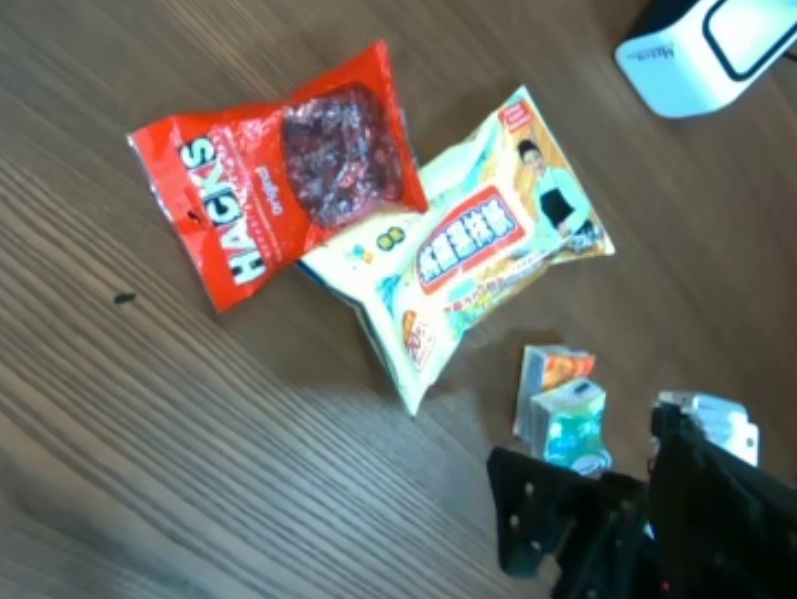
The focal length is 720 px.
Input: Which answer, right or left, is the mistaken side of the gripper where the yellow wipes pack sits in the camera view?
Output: left
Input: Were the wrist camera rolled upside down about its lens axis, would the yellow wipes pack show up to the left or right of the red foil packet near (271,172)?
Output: left
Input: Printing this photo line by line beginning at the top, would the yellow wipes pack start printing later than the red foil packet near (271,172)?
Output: yes
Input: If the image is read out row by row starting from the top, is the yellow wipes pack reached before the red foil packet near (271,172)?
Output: no
